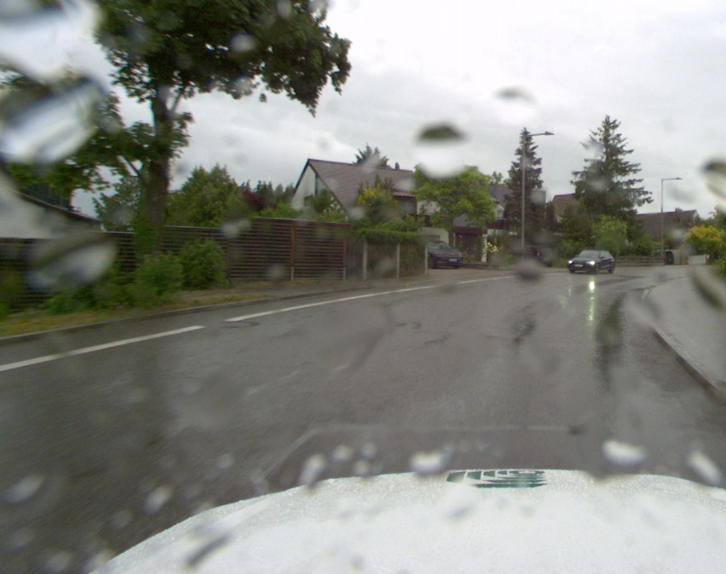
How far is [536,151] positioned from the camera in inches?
1879

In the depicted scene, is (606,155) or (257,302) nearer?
(257,302)

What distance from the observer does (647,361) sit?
7332 mm

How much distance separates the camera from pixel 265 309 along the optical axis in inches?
531

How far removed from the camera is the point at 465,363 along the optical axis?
753 cm

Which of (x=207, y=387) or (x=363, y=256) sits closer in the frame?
(x=207, y=387)

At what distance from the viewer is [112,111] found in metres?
13.0

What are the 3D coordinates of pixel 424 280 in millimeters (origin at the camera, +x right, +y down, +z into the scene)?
(2590, -248, 23841)

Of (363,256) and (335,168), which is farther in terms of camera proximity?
(335,168)

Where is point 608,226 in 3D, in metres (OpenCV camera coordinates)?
(21.34, -5.06, 48.71)

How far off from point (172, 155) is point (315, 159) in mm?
32131

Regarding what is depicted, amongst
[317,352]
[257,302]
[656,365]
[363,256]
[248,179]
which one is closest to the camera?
[656,365]

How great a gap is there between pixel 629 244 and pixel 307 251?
4340 cm

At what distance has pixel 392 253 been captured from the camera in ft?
83.0

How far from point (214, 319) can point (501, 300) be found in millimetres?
7620

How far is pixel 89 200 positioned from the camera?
166 ft

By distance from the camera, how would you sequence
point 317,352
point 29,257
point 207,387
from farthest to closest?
point 29,257 → point 317,352 → point 207,387

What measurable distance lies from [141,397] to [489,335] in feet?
17.9

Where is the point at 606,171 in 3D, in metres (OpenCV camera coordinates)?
(23.67, -11.01, 54.15)

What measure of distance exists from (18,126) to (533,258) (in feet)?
103

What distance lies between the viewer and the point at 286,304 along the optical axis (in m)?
14.5

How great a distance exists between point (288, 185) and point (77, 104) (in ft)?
132

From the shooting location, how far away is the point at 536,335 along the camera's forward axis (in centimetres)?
952
